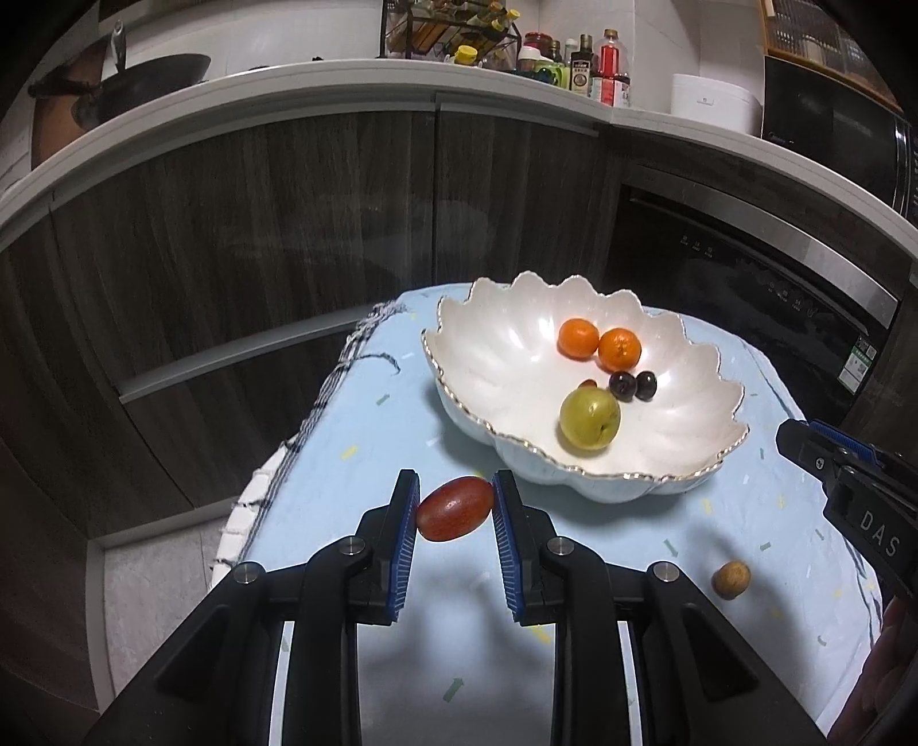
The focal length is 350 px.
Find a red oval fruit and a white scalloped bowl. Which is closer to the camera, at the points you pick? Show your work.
Red oval fruit: at (455, 508), depth ~ 10.3 cm
White scalloped bowl: at (493, 368), depth ~ 33.6 cm
Compare the depths: 10.3 < 33.6
Closer to the camera: red oval fruit
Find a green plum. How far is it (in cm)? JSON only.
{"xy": [590, 419], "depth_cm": 23.9}
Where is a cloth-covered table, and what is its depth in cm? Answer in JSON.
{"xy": [322, 504], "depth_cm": 22.1}
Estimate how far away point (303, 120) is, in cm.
32.6
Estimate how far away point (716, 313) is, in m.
0.504
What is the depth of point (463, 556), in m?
0.201
